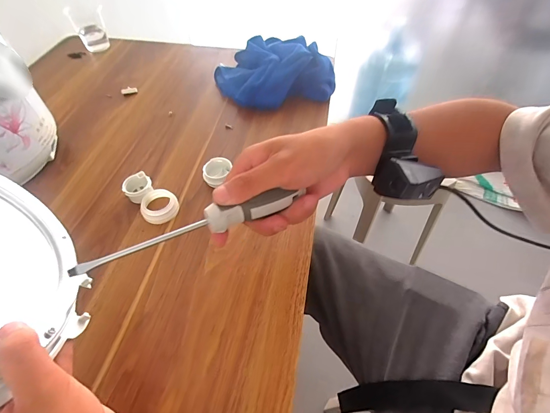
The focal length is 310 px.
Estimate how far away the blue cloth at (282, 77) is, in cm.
55.2
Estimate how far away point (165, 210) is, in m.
0.38
